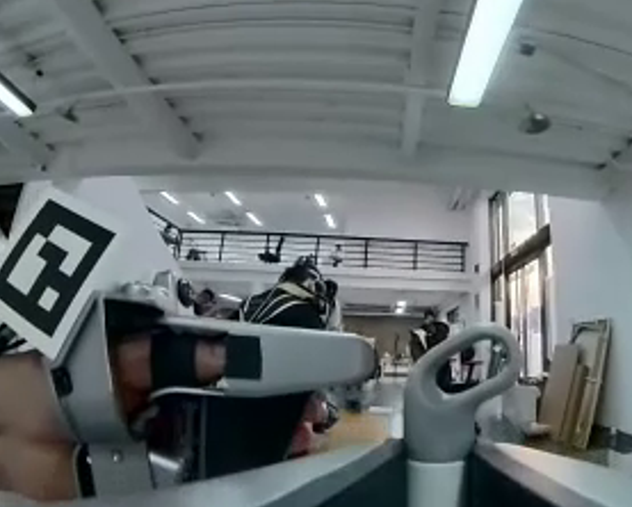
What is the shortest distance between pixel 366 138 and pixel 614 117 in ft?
6.510

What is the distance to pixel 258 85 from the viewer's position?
7.233 ft

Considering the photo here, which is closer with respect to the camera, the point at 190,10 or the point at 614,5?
the point at 614,5

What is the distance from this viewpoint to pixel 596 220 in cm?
262.6

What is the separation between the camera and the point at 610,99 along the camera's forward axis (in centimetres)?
166.6

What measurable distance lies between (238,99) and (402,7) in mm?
1432

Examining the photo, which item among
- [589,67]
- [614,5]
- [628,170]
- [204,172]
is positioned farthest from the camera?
[204,172]

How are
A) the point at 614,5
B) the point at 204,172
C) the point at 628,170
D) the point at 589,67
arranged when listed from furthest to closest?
the point at 204,172 > the point at 628,170 > the point at 589,67 > the point at 614,5

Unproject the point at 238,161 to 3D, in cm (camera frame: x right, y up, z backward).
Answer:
(-68.6, 78.6, -311.9)

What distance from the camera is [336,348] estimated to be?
0.564ft

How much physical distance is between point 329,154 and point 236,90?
0.889m

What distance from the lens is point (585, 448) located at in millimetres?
2042

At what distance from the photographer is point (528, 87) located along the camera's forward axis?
6.076 ft

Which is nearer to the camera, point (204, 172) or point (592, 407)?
point (592, 407)

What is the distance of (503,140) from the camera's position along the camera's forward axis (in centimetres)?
245.4

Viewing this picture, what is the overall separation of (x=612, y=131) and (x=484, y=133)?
105.3cm

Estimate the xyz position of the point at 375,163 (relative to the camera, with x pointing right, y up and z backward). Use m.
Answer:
(0.463, 0.754, -2.847)

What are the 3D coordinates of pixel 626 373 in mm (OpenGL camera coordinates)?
(2486, -1022, -1965)

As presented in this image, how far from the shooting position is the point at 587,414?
2156mm

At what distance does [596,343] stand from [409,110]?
2.629 metres

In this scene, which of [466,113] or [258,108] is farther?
[258,108]

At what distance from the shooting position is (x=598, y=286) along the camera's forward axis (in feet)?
8.230

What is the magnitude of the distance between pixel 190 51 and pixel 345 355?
2524 mm
